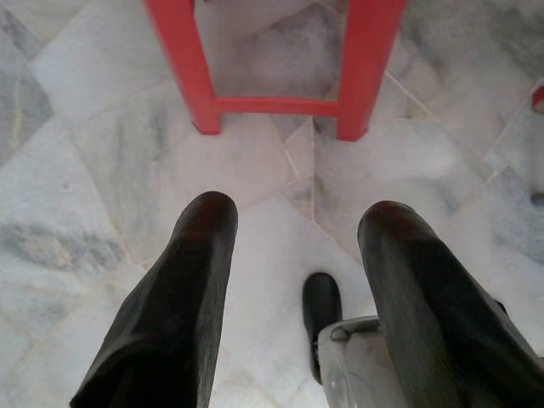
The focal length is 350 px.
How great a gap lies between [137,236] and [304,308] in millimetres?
344

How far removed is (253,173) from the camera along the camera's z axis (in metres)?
0.658

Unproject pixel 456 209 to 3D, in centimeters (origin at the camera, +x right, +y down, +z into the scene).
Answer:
(34.1, 1.4, 63.6)

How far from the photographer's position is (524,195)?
0.631m

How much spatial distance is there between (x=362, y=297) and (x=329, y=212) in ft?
0.552

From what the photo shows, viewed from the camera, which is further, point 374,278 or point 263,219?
point 263,219

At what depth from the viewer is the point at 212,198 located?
0.328 feet

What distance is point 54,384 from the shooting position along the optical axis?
25.08 inches

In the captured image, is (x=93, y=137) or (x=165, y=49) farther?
(x=93, y=137)

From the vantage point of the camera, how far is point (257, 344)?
0.625 meters

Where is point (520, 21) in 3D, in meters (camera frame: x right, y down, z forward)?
(0.483, -0.352, 0.667)

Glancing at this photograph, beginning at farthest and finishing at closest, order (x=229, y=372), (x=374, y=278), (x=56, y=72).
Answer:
1. (x=56, y=72)
2. (x=229, y=372)
3. (x=374, y=278)

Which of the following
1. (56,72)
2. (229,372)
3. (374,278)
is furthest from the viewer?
(56,72)

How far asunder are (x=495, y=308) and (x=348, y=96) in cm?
46.3

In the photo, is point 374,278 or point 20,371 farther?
point 20,371

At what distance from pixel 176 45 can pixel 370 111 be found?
315mm

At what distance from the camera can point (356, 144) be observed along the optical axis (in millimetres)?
656

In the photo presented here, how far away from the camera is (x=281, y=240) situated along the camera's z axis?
0.642m

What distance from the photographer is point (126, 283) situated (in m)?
0.650

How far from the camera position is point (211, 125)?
0.624 metres

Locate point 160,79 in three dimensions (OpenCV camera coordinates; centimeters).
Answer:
(-22.8, -24.7, 69.0)

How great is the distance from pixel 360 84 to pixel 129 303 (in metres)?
0.453

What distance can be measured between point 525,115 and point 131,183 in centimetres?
76.8
